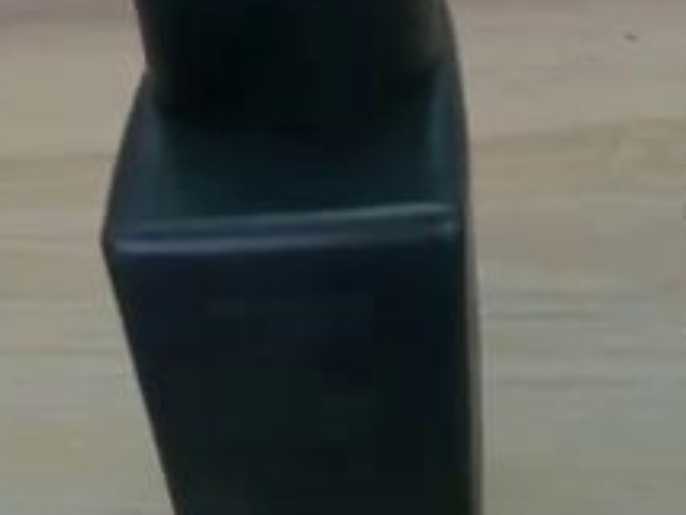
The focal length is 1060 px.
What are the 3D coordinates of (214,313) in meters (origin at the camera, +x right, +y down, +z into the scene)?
(-0.011, 0.005, 0.085)

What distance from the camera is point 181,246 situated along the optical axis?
0.082m

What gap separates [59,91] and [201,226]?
0.772 ft

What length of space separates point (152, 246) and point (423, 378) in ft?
0.083

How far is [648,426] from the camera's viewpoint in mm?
182

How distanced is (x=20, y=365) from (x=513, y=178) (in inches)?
4.50

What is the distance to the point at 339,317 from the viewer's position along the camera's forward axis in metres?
0.086

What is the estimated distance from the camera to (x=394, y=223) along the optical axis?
82mm

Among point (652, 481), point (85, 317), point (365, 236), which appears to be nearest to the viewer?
point (365, 236)

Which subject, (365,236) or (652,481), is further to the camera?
(652,481)

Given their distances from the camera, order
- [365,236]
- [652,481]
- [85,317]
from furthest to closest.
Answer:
1. [85,317]
2. [652,481]
3. [365,236]

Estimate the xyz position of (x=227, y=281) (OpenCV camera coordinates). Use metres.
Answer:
(-0.009, 0.002, 0.084)

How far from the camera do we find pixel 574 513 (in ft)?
0.556

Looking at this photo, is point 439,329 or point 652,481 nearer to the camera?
point 439,329

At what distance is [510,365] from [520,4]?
13.9 cm

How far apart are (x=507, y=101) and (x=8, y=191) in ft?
0.419

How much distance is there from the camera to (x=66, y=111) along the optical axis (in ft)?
0.953

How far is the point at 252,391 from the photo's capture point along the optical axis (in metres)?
0.091

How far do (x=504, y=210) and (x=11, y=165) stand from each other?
0.426ft

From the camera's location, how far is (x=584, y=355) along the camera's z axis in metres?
0.195

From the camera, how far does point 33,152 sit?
0.275 meters

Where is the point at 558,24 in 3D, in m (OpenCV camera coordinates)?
(0.057, -0.063, 0.289)

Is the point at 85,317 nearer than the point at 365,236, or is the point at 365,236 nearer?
the point at 365,236
